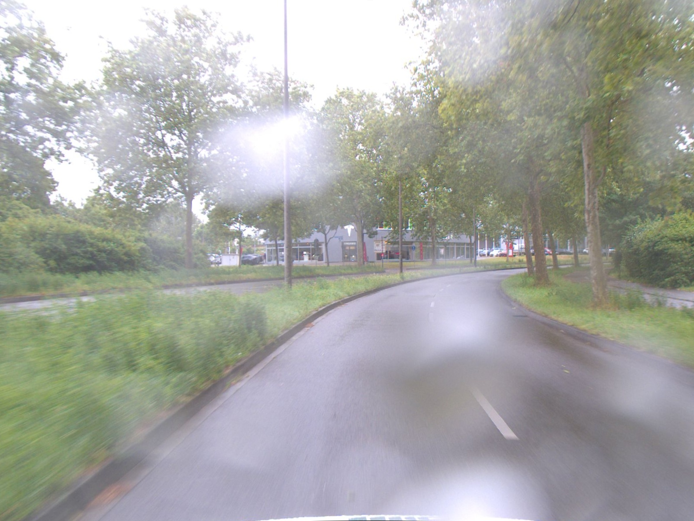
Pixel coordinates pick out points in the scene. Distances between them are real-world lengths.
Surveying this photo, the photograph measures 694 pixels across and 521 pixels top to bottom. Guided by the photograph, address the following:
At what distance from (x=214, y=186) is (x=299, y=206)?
22.3 m

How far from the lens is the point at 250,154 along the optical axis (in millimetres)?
41030

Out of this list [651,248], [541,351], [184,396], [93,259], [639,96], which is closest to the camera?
[184,396]

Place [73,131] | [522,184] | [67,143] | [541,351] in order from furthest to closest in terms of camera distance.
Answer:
[522,184], [73,131], [67,143], [541,351]

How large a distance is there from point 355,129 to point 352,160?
12.6 m

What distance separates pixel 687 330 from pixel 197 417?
10518mm

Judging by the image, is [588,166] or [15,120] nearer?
[588,166]

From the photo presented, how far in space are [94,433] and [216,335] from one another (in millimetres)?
3628

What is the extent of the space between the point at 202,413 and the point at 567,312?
13.7m

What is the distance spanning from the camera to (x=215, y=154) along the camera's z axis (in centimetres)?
4393

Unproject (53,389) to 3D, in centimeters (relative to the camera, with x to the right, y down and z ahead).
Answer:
(-245, 103, 593)

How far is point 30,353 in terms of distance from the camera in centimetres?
694

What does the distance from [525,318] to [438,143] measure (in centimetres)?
1628

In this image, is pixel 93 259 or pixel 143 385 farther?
pixel 93 259

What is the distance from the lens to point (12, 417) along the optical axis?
203 inches

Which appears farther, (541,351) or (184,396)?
(541,351)

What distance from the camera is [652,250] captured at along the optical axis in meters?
36.3

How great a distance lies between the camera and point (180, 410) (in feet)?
21.4

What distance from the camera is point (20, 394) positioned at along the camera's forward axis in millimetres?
5233

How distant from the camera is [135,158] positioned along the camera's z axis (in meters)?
36.5

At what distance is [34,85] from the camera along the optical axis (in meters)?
25.5

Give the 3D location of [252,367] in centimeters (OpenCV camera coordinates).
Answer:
(-133, 143, 990)

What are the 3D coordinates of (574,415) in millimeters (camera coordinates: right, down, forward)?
(2369, 1539, 7243)
